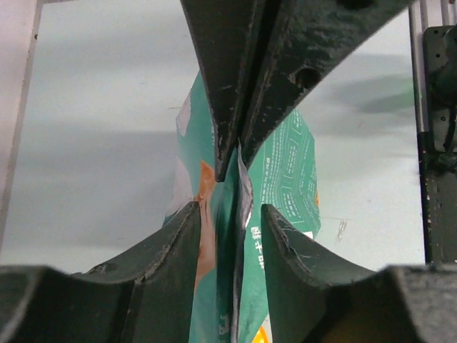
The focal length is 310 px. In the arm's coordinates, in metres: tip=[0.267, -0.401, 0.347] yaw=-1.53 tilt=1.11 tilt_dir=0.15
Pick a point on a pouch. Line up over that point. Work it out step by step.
Pouch: pixel (291, 158)
Going straight down, the gripper lands at: (226, 208)
Gap right in the image ≈ 0.031 m
Gap up in the image ≈ 0.051 m
Image right, in the arm's axes = (cos(yaw), sin(yaw)) = (cos(-1.53), sin(-1.53)) = (0.041, -0.999)
Image up, in the arm's axes = (-sin(yaw), cos(yaw)) = (0.999, 0.041)
Move = gap right × image right + gap up × image up = 0.031 × (0.041, -0.999) + 0.051 × (0.999, 0.041) = (0.052, -0.029) m
New position = tip + move = (0.267, -0.401) + (0.052, -0.029) = (0.319, -0.430) m
Length of the move = √(0.052² + (-0.029)²) = 0.060 m
Lined up to begin with (within 0.02 m)? 0.060 ≥ 0.02, so no
